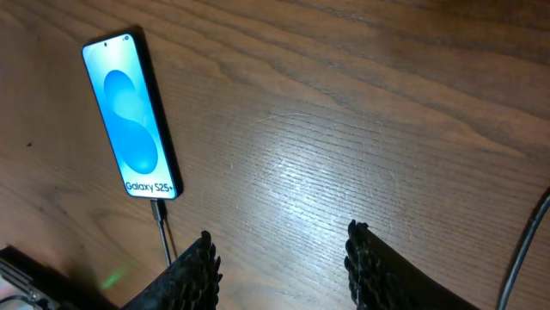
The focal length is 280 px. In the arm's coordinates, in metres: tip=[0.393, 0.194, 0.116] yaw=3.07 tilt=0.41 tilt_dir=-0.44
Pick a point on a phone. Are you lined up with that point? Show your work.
Phone: pixel (115, 54)
Going straight down, the gripper lands at: (337, 157)
Gap right in the picture ≈ -0.196 m
Gap up in the picture ≈ 0.075 m
Picture right, in the arm's axes = (cos(yaw), sin(yaw)) = (cos(3.07), sin(3.07)) = (-0.997, 0.072)
Picture up, in the arm's axes = (-sin(yaw), cos(yaw)) = (-0.072, -0.997)
Move = gap right × picture right + gap up × picture up = -0.196 × (-0.997, 0.072) + 0.075 × (-0.072, -0.997) = (0.190, -0.089) m
Goal = tip + move = (0.393, 0.194) + (0.190, -0.089) = (0.583, 0.105) m
Length of the move = √(0.190² + (-0.089)²) = 0.210 m
Lined up (within 0.02 m)? 0.210 ≥ 0.02, so no
